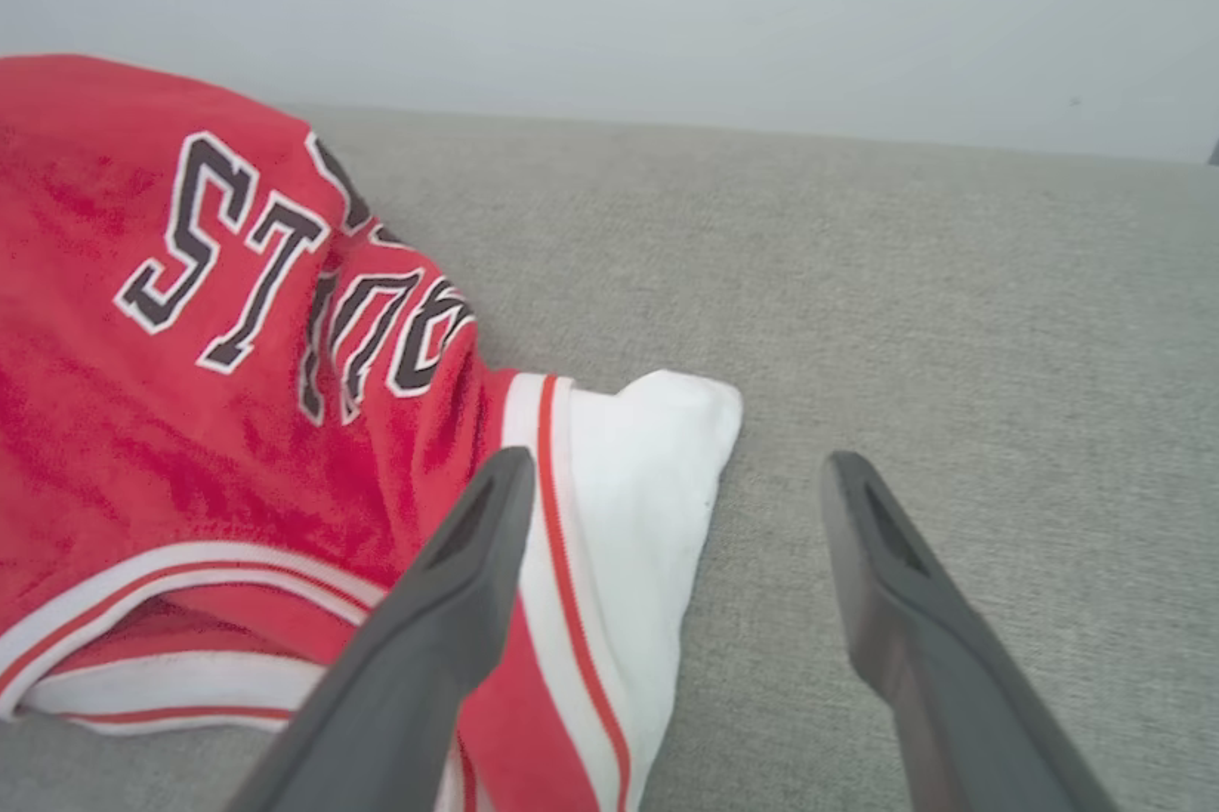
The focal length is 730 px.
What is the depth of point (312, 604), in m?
0.191
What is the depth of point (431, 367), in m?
0.218
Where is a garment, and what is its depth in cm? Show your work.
Location: (150, 374)
Endpoints: (163, 730), (337, 163)
Apparent span = √((337 − 163)² + (730 − 163)²) = 593 px
Real span ≈ 17.5 cm
Depth = focal length × real span / apparent span = 730 × 17.5 / 593 = 21.5 cm
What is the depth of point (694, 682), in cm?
19.2
